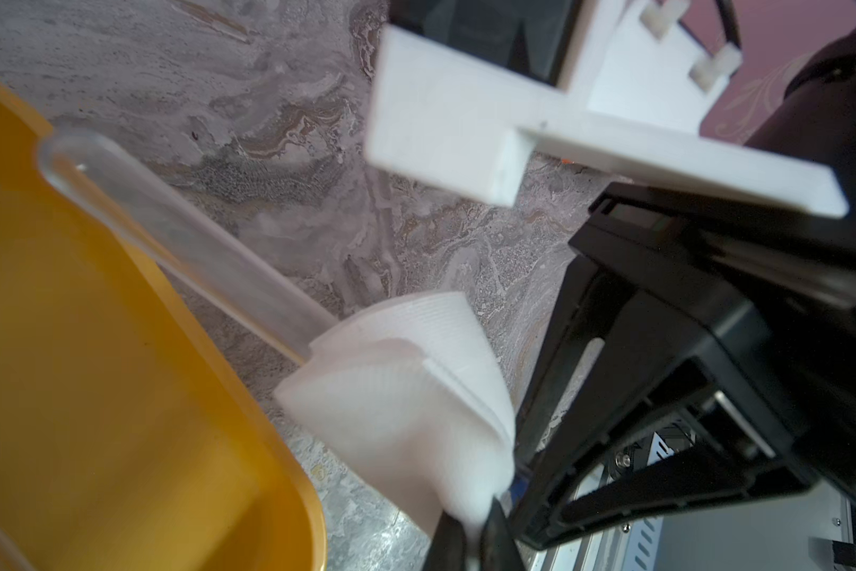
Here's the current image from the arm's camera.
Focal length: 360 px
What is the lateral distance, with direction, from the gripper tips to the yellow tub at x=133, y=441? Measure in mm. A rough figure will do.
157 millimetres to the left.
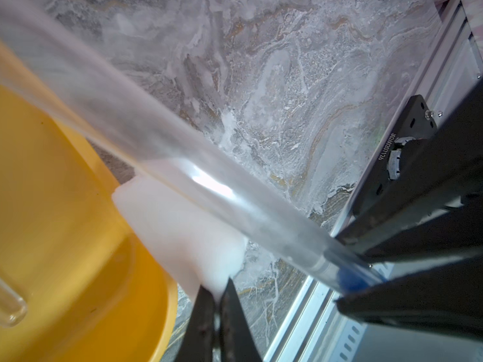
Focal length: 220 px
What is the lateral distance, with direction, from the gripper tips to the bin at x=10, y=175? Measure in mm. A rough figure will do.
127 millimetres to the left.
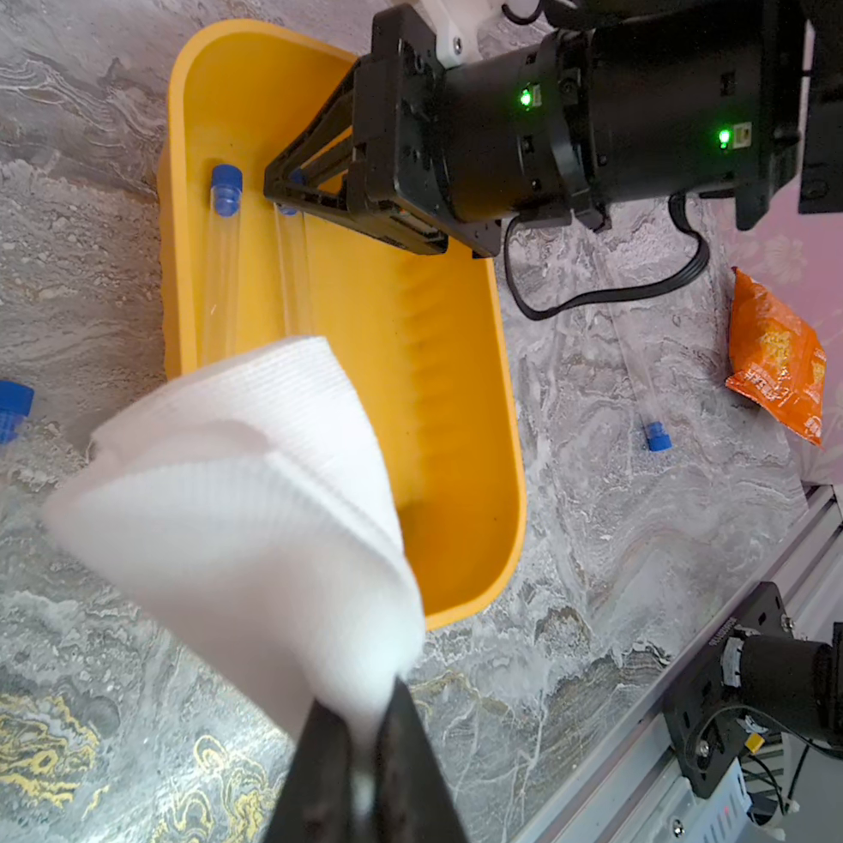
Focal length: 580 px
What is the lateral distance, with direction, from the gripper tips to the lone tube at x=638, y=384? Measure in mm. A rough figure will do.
226 millimetres to the right.
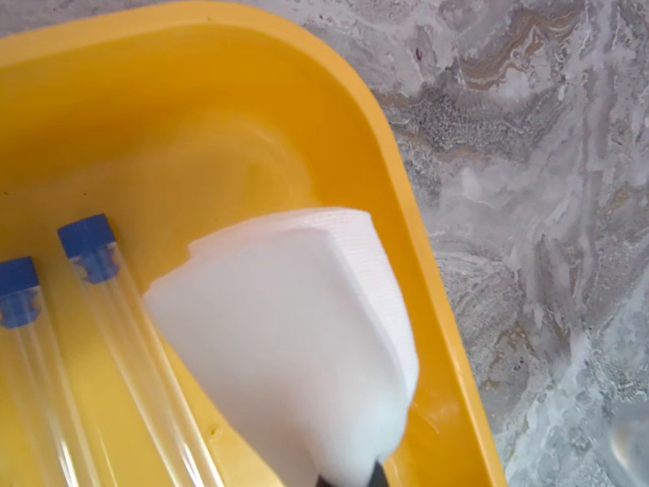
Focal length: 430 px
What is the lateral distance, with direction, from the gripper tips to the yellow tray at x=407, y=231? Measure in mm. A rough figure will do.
16 millimetres to the right.
